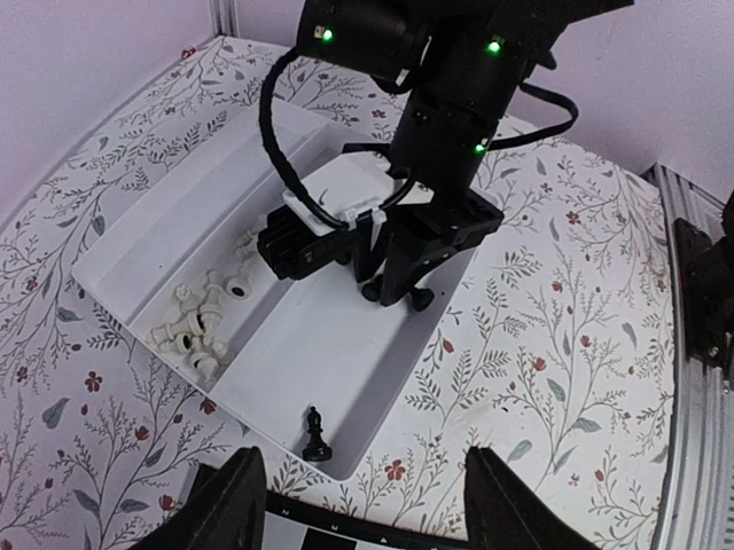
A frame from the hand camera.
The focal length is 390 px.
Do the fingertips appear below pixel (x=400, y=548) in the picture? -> No.
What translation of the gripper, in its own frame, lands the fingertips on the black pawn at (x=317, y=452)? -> 0.030 meters to the left, then 0.114 meters down, then 0.093 meters forward.
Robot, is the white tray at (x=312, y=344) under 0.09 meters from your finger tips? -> No.
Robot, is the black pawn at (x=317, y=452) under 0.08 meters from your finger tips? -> No.
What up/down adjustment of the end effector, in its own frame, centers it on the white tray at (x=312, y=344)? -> 0.083 meters down.
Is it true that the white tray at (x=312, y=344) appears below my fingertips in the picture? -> No.
